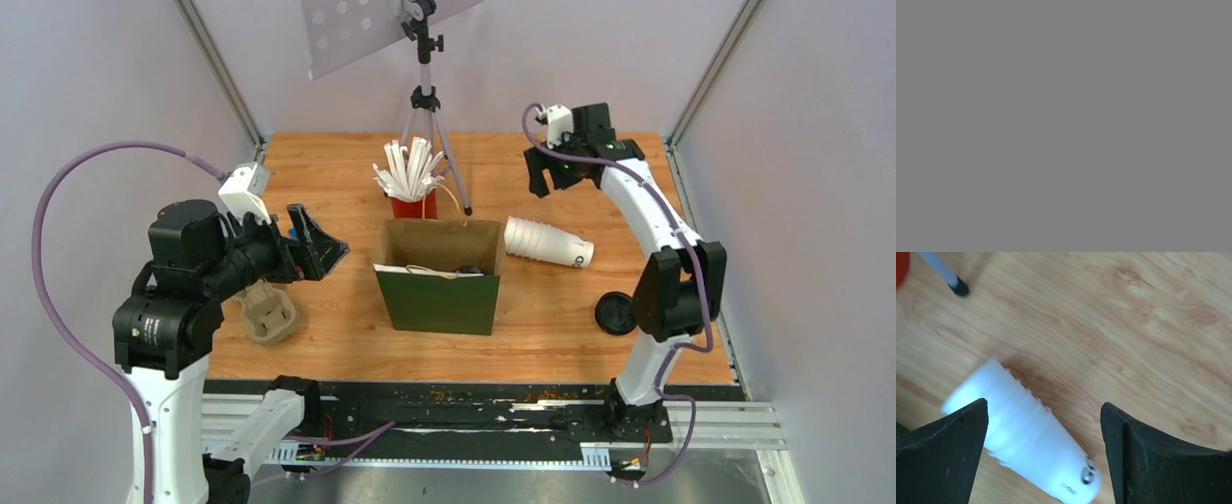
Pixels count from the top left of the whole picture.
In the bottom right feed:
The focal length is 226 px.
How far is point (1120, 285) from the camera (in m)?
0.30
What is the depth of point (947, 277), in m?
0.26
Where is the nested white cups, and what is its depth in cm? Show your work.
Pixel: (1027, 453)
Endpoints: (1003, 466), (1053, 414)
Size in pixels = √((1053 − 1003)² + (466 − 414)²) = 72 px
Real size ≈ 8.1 cm
Depth = focal length × real size ÷ size in pixels = 226 × 8.1 ÷ 72 = 25.4 cm
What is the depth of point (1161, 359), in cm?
31.2
